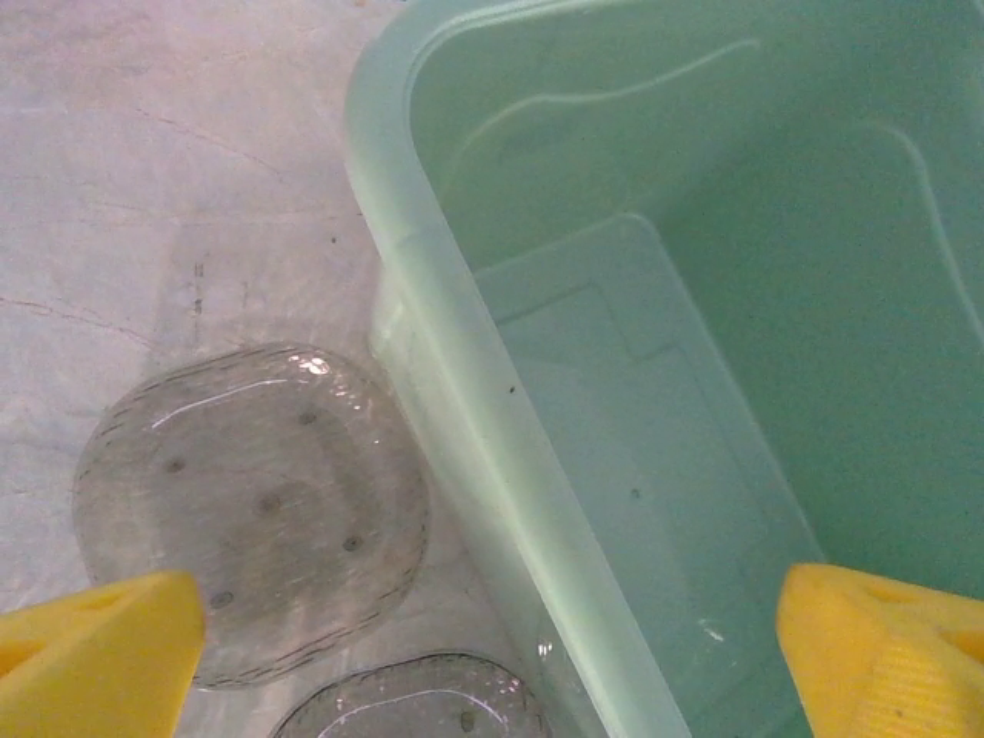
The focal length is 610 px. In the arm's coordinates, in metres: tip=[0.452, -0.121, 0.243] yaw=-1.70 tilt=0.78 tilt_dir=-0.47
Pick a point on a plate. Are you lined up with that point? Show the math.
Plate: at (254, 506)
Spot straight below the gripper: (343, 558)
Gap right in the picture ≈ -0.042 m
Gap up in the picture ≈ 0.024 m
Picture right, in the arm's axes = (cos(yaw), sin(yaw)) = (cos(-1.70), sin(-1.70)) = (-0.129, -0.992)
Picture up, in the arm's axes = (-sin(yaw), cos(yaw)) = (0.992, -0.129)
Move = gap right * picture right + gap up * picture up = -0.042 * (-0.129, -0.992) + 0.024 * (0.992, -0.129) = (0.029, 0.039) m
Goal = tip + move = (0.452, -0.121) + (0.029, 0.039) = (0.481, -0.082) m
Distance to move = sqrt(0.029^2 + 0.039^2) = 0.049 m
Lined up (within 0.02 m)? 0.049 >= 0.02, so no
